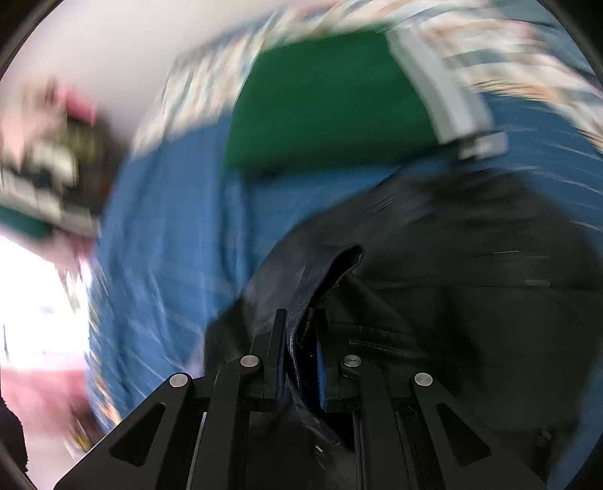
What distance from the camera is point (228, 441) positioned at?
0.043m

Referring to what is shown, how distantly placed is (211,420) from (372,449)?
0.136 feet

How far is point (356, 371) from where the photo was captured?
0.069 m

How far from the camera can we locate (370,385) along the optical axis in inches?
2.44

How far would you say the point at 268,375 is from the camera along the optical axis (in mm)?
71

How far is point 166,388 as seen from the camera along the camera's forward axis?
5.9 cm

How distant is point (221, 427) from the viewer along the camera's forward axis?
4.7 centimetres

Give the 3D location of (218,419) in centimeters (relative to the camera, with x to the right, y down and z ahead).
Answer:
(-2.2, 4.2, 5.0)

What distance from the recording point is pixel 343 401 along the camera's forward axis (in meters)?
0.063

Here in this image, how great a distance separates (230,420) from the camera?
50mm

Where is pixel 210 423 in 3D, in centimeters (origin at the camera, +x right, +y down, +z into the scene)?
(-2.4, 4.3, 4.8)

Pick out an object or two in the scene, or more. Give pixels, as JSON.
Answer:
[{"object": "folded green garment", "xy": [324, 98]}, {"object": "sleeve cuff", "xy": [332, 264]}]
